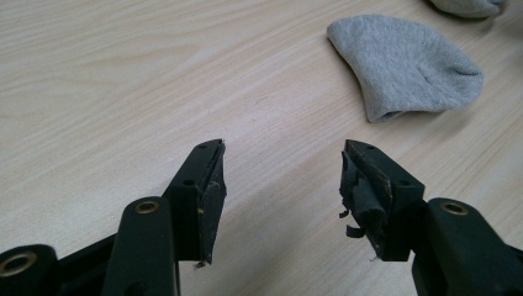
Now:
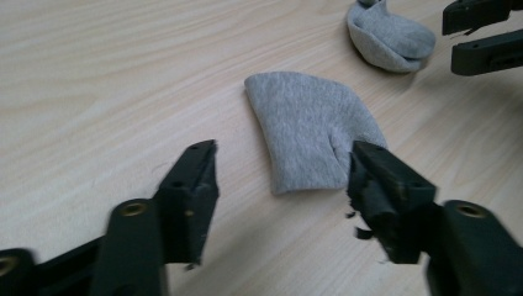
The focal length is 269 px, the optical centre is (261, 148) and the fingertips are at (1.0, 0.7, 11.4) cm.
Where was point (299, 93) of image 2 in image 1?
[384, 32]
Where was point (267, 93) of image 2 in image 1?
[352, 34]
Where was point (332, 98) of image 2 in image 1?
[415, 37]
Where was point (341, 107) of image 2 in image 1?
[424, 45]
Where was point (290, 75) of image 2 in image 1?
[373, 17]
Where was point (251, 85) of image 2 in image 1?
[334, 30]
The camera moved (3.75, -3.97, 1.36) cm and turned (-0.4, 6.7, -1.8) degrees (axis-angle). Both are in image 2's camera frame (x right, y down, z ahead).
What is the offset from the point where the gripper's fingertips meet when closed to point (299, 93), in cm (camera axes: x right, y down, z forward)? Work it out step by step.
Match in image 1: (384, 32)
Lens distortion: small
With the camera's turn undone = (384, 32) rotated by (0.4, -6.7, 1.8) degrees = (351, 38)
Parallax in y = 38 − 93 = -55 px
Pixels from centre = 38 − 148 = -110 px
Depth = (focal length × move down − pixels from centre × move ahead) ÷ parallax = (269 × (-3.97) − (-110) × 1.36) ÷ (-55) = (-1067.93 − (-149.6)) ÷ (-55) = -918.33 ÷ (-55) = 16.7 cm
Right of the camera = (x − centre x) × depth ÷ focal length = (299 − 261) × 16.7 ÷ 269 = 2.4 cm
Down from the camera = (y − centre y) × depth ÷ focal length = (93 − 148) × 16.7 ÷ 269 = -3.4 cm
Offset = (right, down, depth) − fingertips = (2.4, -3.4, 16.7) − (1.0, 0.7, 11.4) = (1.4, -4.1, 5.3) cm
Would the fingertips close on that exact spot? no
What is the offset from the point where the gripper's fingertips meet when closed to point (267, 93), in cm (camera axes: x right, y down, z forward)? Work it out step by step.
Match in image 1: (352, 34)
Lens distortion: small
With the camera's turn undone = (352, 34) rotated by (0.4, -6.7, 1.8) degrees = (322, 38)
Parallax in x = 322 − 267 = 55 px
Pixels from centre = 322 − 261 = 61 px
Depth = (focal length × move right − pixels from centre × move ahead) ÷ parallax = (269 × 3.75 − 61 × 1.36) ÷ 55 = (1008.75 − 82.96) ÷ 55 = 925.79 ÷ 55 = 16.8 cm
Right of the camera = (x − centre x) × depth ÷ focal length = (267 − 261) × 16.8 ÷ 269 = 0.4 cm
Down from the camera = (y − centre y) × depth ÷ focal length = (93 − 148) × 16.8 ÷ 269 = -3.4 cm
Offset = (right, down, depth) − fingertips = (0.4, -3.4, 16.8) − (1.0, 0.7, 11.4) = (-0.6, -4.1, 5.4) cm
Would the fingertips close on that exact spot? no
